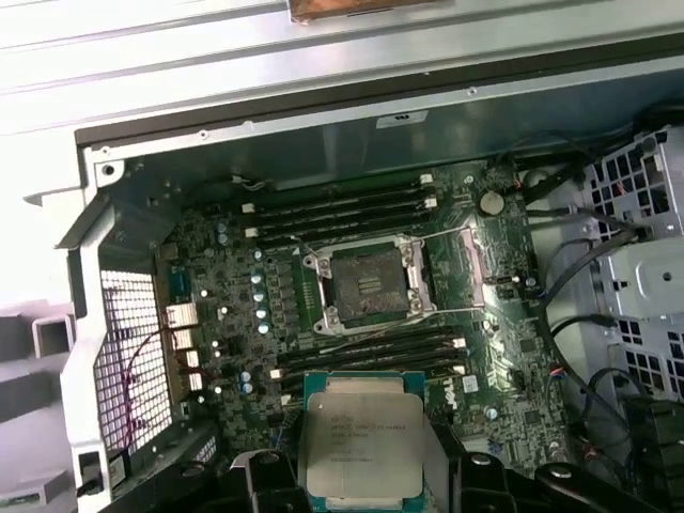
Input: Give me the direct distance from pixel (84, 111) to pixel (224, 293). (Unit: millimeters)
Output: About 217mm.
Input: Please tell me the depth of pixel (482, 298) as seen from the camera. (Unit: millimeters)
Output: About 356mm from the camera.
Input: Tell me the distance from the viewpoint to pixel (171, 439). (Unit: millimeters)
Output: About 295mm from the camera.
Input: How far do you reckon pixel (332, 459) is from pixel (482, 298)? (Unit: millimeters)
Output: Looks like 240mm.
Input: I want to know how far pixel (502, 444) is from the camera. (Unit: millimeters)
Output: Its depth is about 347mm.
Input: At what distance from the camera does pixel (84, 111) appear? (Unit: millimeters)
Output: The camera is 385mm from pixel (84, 111).
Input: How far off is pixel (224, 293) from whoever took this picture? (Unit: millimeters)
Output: 356mm from the camera.
